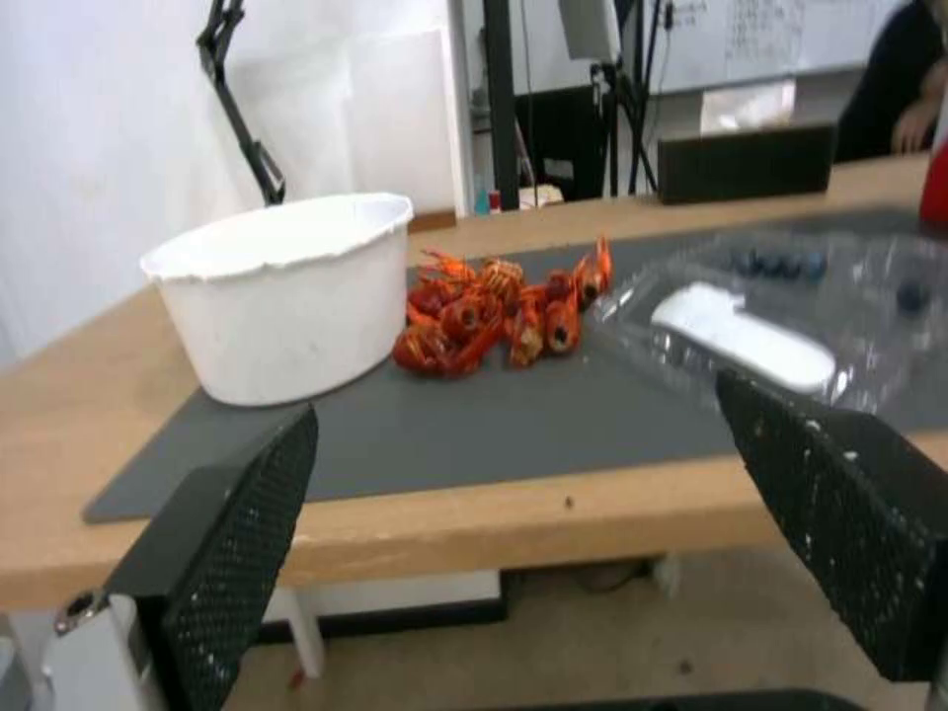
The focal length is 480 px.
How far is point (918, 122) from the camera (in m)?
1.508
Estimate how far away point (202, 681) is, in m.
0.073
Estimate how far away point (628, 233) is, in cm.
64.2
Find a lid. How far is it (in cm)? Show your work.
Position in the image: (741, 332)
Edge pixels: (669, 297), (834, 374)
Size in the image = sqrt((834 - 669)^2 + (374 - 297)^2) = 182 px
Physical size ≈ 11.8 cm
Distance = focal length * physical size / size in the image = 480 * 11.8 / 182 = 31.1 cm
